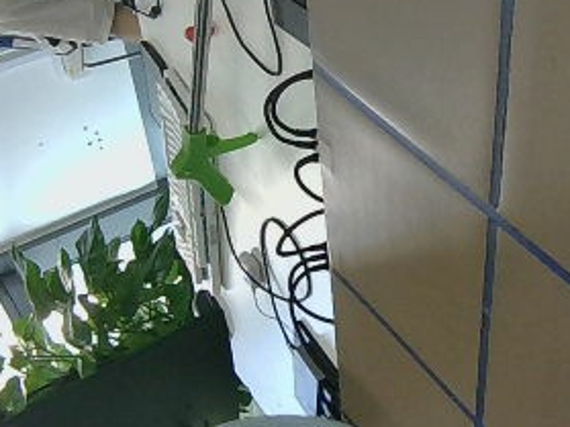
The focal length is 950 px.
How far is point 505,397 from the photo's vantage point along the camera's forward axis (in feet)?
2.44

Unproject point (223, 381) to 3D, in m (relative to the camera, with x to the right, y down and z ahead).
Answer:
(-0.078, 0.216, 1.241)

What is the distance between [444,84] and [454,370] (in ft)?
0.93

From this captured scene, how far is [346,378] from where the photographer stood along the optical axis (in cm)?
106.2

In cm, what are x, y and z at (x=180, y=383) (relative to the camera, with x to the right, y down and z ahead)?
(-12.8, 21.1, 119.9)

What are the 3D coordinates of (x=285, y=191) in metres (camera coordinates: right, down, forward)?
(0.000, -0.029, 1.208)

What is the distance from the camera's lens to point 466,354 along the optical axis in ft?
2.55

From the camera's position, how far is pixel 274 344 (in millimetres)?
1490

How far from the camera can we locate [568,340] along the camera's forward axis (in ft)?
2.06

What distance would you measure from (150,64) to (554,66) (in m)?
1.03

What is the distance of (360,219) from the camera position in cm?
85.5

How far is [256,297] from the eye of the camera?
1481mm

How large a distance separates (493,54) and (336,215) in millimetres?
346

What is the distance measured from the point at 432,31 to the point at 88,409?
2.308 ft

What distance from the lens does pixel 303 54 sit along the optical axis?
3.257 feet

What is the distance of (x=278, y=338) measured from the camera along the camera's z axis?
4.765ft

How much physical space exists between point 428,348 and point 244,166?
534 mm
